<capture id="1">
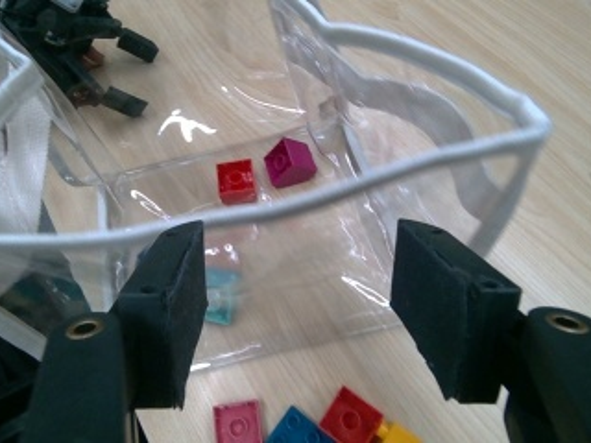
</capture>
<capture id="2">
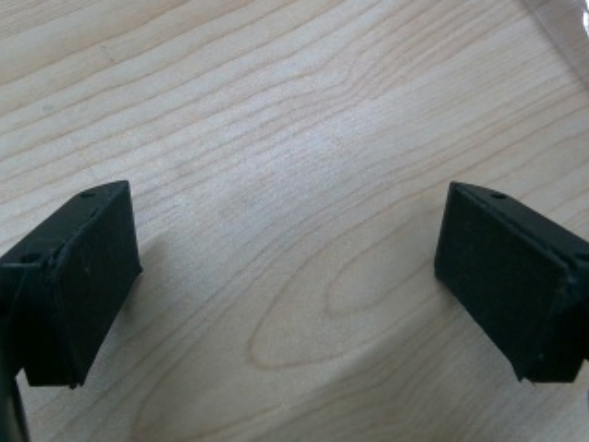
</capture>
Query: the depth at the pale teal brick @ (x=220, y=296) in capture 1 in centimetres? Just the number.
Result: 32.0
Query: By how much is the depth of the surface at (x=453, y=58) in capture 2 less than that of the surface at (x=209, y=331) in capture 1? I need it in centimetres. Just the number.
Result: 17.2
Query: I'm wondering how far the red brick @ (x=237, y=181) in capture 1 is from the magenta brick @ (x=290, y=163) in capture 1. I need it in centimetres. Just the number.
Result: 4.9
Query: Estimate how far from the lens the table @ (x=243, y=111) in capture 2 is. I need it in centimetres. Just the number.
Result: 12.1
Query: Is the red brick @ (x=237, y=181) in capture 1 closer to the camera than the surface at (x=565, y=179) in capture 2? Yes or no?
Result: no
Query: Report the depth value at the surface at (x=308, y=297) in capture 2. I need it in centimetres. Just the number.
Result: 10.0
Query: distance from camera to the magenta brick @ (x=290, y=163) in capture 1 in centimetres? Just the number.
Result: 34.2
